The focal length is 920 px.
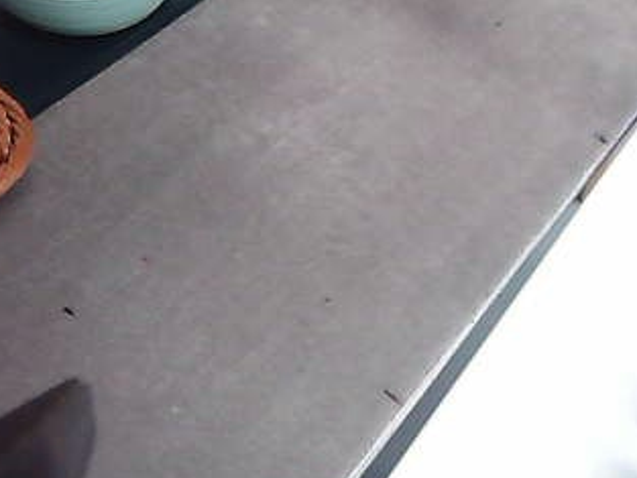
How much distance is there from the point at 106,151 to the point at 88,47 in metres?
0.07

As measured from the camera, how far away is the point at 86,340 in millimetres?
452

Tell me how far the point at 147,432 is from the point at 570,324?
217 millimetres

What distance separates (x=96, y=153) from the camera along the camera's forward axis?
50.7cm

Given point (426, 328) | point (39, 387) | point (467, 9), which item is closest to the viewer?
point (39, 387)

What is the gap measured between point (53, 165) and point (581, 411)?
0.30 m

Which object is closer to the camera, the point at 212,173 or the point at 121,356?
the point at 121,356

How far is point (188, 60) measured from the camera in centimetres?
54.9

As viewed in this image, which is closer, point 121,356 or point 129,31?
point 121,356

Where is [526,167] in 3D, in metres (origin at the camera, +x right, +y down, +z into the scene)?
(0.122, -0.042, 0.533)

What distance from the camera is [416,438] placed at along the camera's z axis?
444 millimetres

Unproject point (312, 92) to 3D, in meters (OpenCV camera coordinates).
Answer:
(-0.004, -0.087, 0.545)

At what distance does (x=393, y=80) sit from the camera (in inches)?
21.93

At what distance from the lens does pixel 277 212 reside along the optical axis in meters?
0.50

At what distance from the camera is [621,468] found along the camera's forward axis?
0.44 metres

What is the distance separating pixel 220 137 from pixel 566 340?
219 mm

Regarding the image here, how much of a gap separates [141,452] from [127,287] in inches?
3.23

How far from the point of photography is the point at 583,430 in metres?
0.45

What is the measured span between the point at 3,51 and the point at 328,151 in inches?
7.34

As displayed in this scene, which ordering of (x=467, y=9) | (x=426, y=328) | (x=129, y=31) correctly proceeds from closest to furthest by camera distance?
(x=426, y=328) → (x=129, y=31) → (x=467, y=9)

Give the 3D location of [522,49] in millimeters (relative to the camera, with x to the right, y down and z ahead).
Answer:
(131, -123, 584)

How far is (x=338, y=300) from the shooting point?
0.48 metres

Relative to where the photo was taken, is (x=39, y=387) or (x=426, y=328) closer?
(x=39, y=387)
